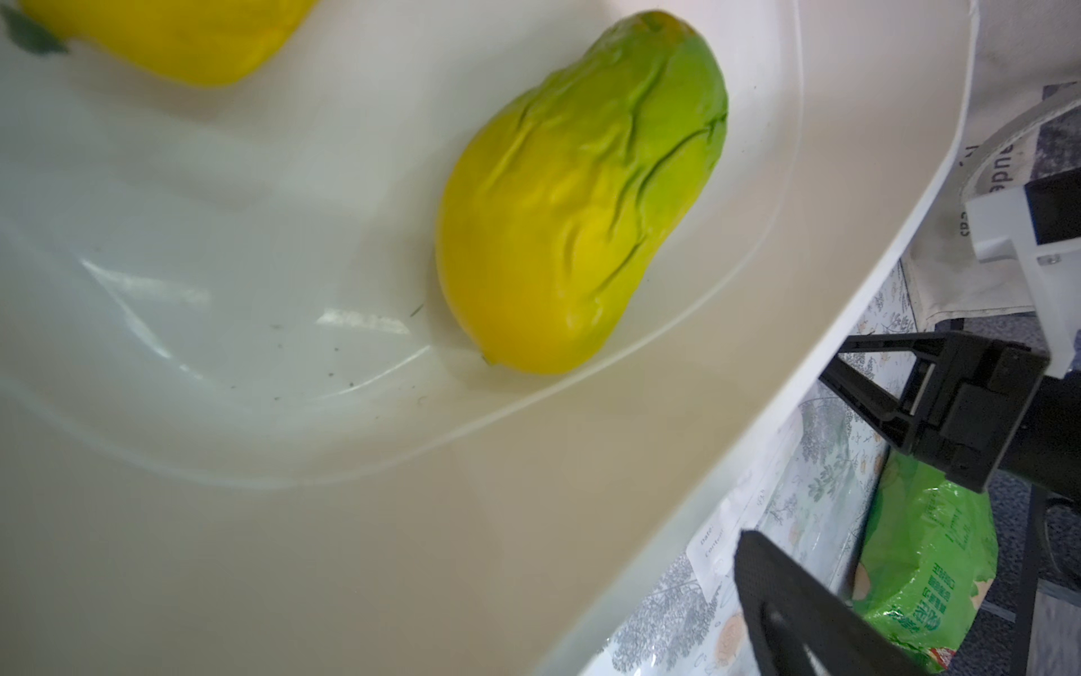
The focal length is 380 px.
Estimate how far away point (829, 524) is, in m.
0.327
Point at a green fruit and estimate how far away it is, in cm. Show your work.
Pixel: (580, 177)
Edges: (485, 126), (663, 240)
Apparent size = √((663 - 485)² + (240 - 126)²) = 211 px
True size ≈ 5.0 cm
Depth = focal length × true size / apparent size = 380 × 5.0 / 211 = 9.0 cm
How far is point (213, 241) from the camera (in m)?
0.083
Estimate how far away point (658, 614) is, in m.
0.198
